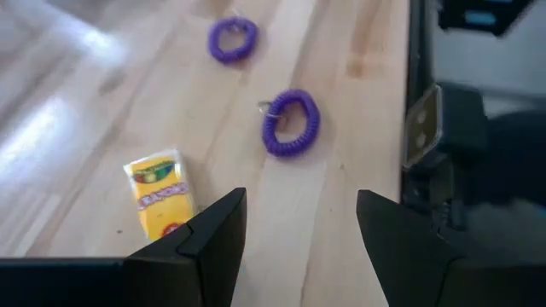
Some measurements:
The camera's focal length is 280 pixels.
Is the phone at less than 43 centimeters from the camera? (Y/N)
phone not visible
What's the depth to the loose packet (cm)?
around 17.4 centimeters
